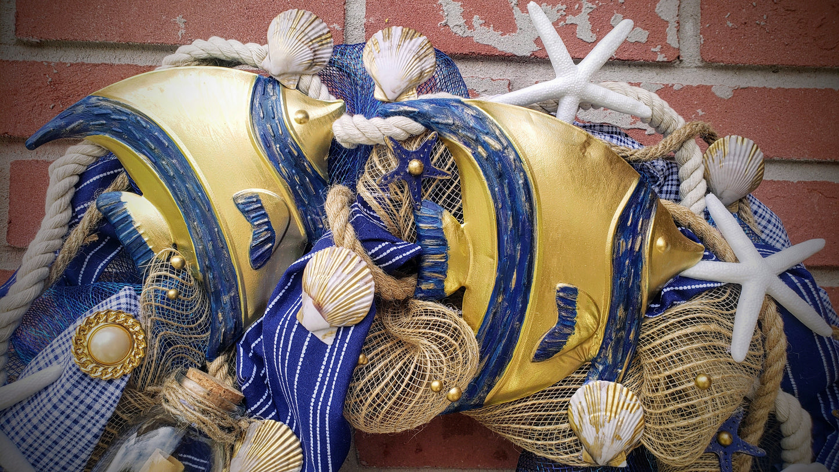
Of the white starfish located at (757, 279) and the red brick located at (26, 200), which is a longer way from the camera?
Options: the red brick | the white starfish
the red brick

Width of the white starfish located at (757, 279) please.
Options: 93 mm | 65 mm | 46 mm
93 mm

